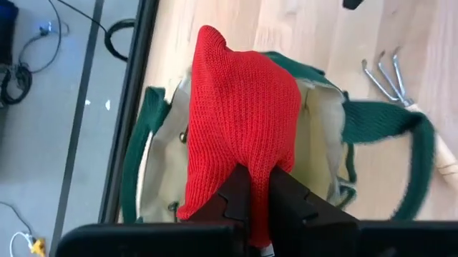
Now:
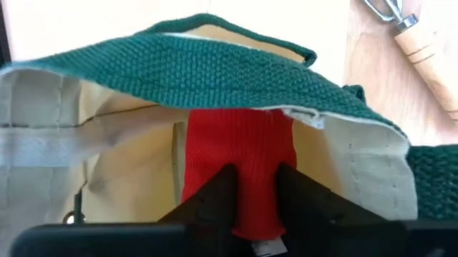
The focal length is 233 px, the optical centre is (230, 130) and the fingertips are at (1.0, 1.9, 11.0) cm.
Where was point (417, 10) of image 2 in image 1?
[416, 96]
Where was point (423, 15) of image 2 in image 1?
[419, 100]
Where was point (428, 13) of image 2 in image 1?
[425, 99]
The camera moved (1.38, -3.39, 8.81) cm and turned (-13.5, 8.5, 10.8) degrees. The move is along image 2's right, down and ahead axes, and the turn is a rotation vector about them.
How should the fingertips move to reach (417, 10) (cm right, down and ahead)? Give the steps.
Match in image 1: (416, 96)
Lens distortion: small
Corrected for the turn = (416, 96) rotated by (13.5, -8.5, -10.8) degrees = (363, 12)
Shift in x = 363 - 417 = -54 px
Pixels from centre = 363 - 230 = 133 px
Depth = (focal length · move right - pixels from centre · move ahead) / shift = (233 · 1.38 - 133 · 8.81) / (-54) = (321.54 - 1171.73) / (-54) = -850.19 / (-54) = 15.7 cm
Right of the camera ≈ 12.8 cm
Down from the camera ≈ -8.3 cm
Offset = (right, down, depth) - fingertips = (12.8, -8.3, 15.7) - (1.0, 1.9, 11.0) = (11.8, -10.2, 4.7) cm
Between the fingers? no
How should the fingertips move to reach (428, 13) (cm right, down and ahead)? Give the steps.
Match in image 1: (425, 99)
Lens distortion: small
Corrected for the turn = (425, 99) rotated by (13.5, -8.5, -10.8) degrees = (371, 14)
Shift in x = 371 - 428 = -57 px
Pixels from centre = 371 - 230 = 141 px
Depth = (focal length · move right - pixels from centre · move ahead) / shift = (233 · 1.38 - 141 · 8.81) / (-57) = (321.54 - 1242.21) / (-57) = -920.67 / (-57) = 16.2 cm
Right of the camera ≈ 13.9 cm
Down from the camera ≈ -8.3 cm
Offset = (right, down, depth) - fingertips = (13.9, -8.3, 16.2) - (1.0, 1.9, 11.0) = (12.9, -10.2, 5.2) cm
Between the fingers? no
